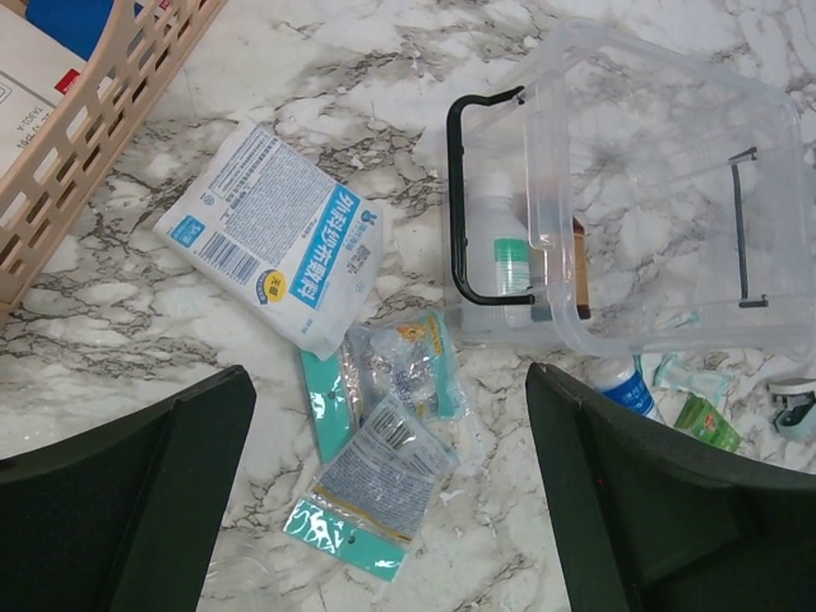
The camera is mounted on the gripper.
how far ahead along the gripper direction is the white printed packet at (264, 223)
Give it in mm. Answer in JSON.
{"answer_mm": 129}

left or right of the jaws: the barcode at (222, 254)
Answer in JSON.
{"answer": "left"}

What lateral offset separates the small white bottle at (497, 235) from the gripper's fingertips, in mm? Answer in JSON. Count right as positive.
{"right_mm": 60}

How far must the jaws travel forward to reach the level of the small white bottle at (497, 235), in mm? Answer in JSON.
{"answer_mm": 150}

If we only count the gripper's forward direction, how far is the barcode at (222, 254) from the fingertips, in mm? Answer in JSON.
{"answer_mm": 108}

